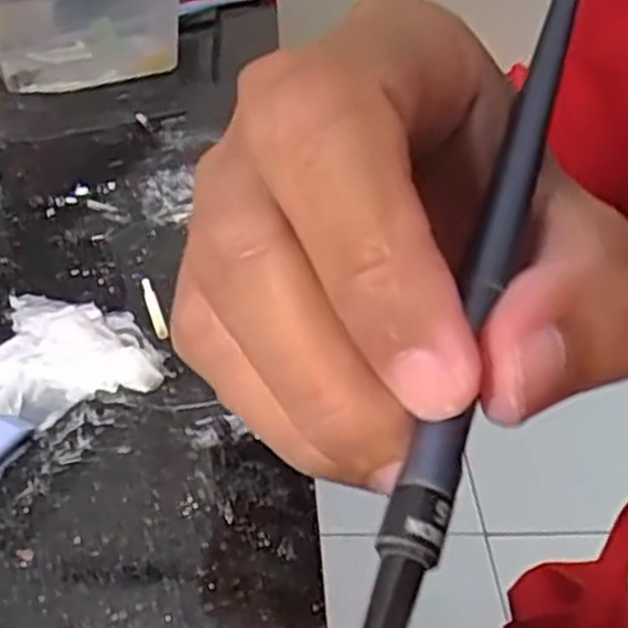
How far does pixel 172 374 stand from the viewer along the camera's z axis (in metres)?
0.197

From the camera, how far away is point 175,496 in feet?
0.544

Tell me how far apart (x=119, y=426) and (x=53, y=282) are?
0.066m

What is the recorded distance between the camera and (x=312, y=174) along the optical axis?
4.47 inches

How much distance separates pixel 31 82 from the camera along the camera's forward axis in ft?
1.312

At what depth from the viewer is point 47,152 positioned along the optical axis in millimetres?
301

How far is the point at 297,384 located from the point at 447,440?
2.3 centimetres

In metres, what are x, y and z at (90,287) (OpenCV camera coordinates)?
(-0.063, -0.007, 0.227)

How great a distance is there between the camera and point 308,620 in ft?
0.468

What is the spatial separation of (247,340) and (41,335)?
0.337 feet

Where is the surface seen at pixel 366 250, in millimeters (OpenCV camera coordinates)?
(6, -8, 113)

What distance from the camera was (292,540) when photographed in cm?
15.8

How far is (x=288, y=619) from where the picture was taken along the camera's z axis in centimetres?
14.2

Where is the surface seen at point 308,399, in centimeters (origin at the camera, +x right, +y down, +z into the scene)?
(-0.1, 1.3, 12.1)

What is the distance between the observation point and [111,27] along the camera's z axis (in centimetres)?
45.4

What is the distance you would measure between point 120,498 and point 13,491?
0.93 inches
